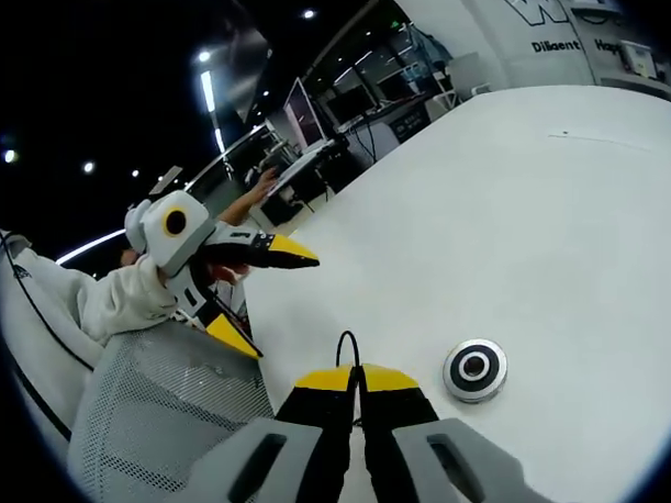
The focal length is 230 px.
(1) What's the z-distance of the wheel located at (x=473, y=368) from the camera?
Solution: 108 mm.
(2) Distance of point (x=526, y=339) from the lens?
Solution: 109 mm.
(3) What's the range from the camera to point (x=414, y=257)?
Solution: 247 mm.
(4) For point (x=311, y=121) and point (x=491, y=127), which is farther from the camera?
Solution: Point (x=311, y=121).
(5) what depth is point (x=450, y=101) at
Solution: 1728 mm.
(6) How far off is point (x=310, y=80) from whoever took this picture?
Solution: 3726 mm.
